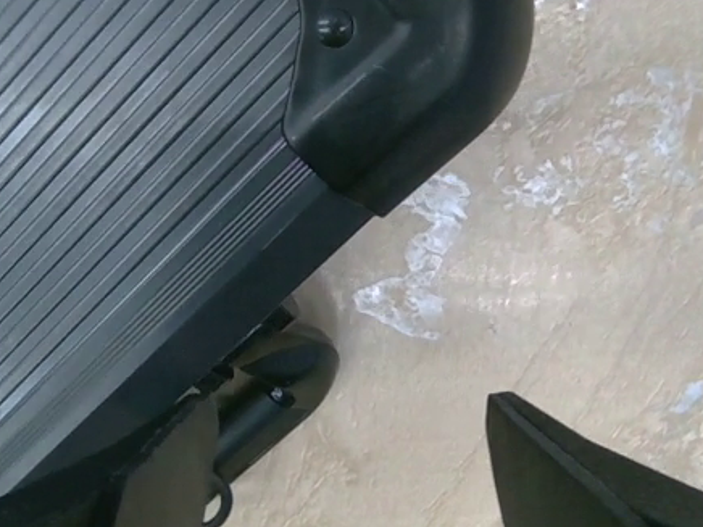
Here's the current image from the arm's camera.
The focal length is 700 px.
Depth of the small black fitting at (271,390) from the viewer? Tell me briefly.
=> The small black fitting at (271,390) sits about 225 mm away.
Depth to the spot at pixel (615,360), please. Tell me briefly.
=> 251 mm.
Depth estimate for the spot at pixel (403,10), please. Tell me briefly.
=> Its depth is about 113 mm.
please estimate depth for the spot at pixel (442,141)
Tell me briefly.
=> 125 mm, roughly.
Would the spot at pixel (212,253) be more than 280 mm from the camera in this shot? Return a boolean.
=> False
